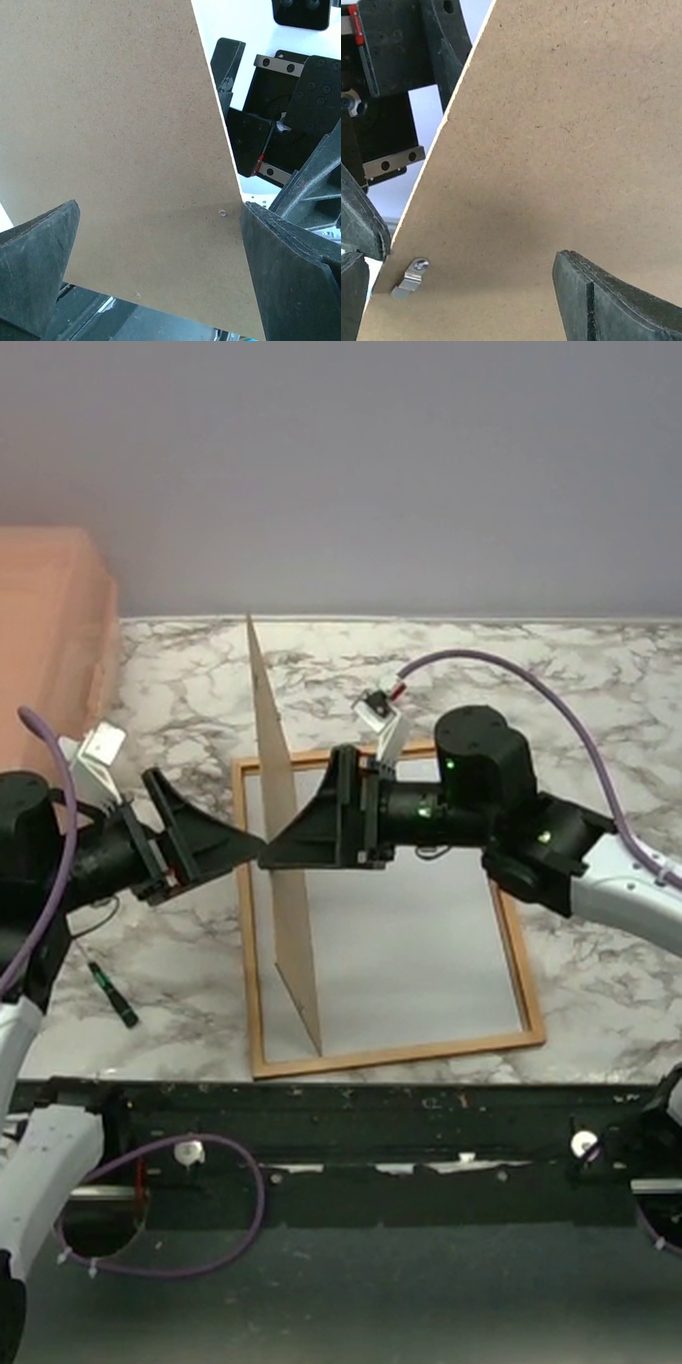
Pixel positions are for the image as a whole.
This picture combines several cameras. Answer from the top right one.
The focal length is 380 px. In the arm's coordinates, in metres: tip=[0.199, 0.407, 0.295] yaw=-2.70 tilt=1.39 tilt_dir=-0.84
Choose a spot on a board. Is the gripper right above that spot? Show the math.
Board: pixel (609, 149)
Where the gripper would land: (668, 285)
Offset right in the image ≈ 0.046 m (as if seen from straight overhead; perspective puts the point's pixel left of the landing spot)
Offset up in the image ≈ 0.037 m
Image right, in the arm's axes = (cos(yaw), sin(yaw)) = (cos(-2.70), sin(-2.70)) = (-0.904, -0.427)
Image up, in the arm's axes = (-sin(yaw), cos(yaw)) = (0.427, -0.904)
Move = offset right × image right + offset up × image up = 0.046 × (-0.904, -0.427) + 0.037 × (0.427, -0.904) = (-0.026, -0.053) m
New position = tip + move = (0.199, 0.407) + (-0.026, -0.053) = (0.173, 0.354) m
Distance to move = √((-0.026)² + (-0.053)²) = 0.059 m
Lined up (within 0.02 m)? 0.059 ≥ 0.02, so no
